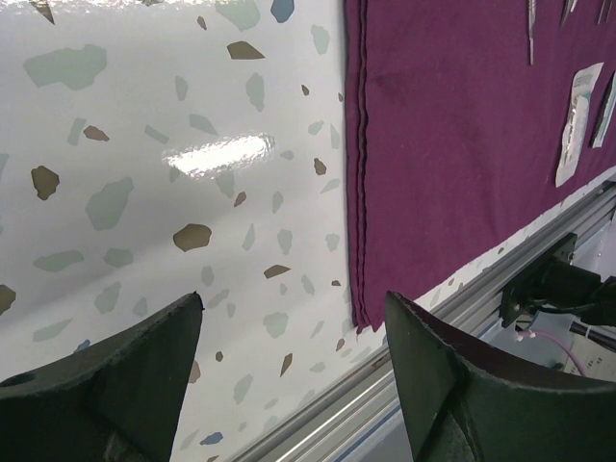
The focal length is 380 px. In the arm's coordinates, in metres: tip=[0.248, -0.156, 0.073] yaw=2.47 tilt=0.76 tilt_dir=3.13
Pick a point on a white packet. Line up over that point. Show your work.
White packet: pixel (584, 81)
Going straight down, the gripper lands at: (223, 241)
Gap right in the image ≈ 0.430 m
Gap up in the image ≈ 0.079 m
Image right, in the arm's axes = (cos(yaw), sin(yaw)) = (cos(2.47), sin(2.47)) = (-0.783, 0.622)
Image up, in the arm's axes = (-sin(yaw), cos(yaw)) = (-0.622, -0.783)
Move = gap right × image right + gap up × image up = 0.430 × (-0.783, 0.622) + 0.079 × (-0.622, -0.783) = (-0.386, 0.206) m
New position = tip + move = (0.248, -0.156) + (-0.386, 0.206) = (-0.138, 0.050) m
Length of the move = √((-0.386)² + 0.206²) = 0.438 m
Lined up before moving (within 0.02 m)? 0.438 ≥ 0.02, so no
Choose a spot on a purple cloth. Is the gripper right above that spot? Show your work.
Purple cloth: pixel (454, 122)
Going straight down, the gripper lands at: (223, 241)
Gap right in the image ≈ 0.188 m
Gap up in the image ≈ 0.050 m
Image right, in the arm's axes = (cos(yaw), sin(yaw)) = (cos(2.47), sin(2.47)) = (-0.783, 0.622)
Image up, in the arm's axes = (-sin(yaw), cos(yaw)) = (-0.622, -0.783)
Move = gap right × image right + gap up × image up = 0.188 × (-0.783, 0.622) + 0.050 × (-0.622, -0.783) = (-0.178, 0.078) m
New position = tip + move = (0.248, -0.156) + (-0.178, 0.078) = (0.070, -0.078) m
Length of the move = √((-0.178)² + 0.078²) = 0.194 m
Lined up (within 0.02 m)? 0.194 ≥ 0.02, so no
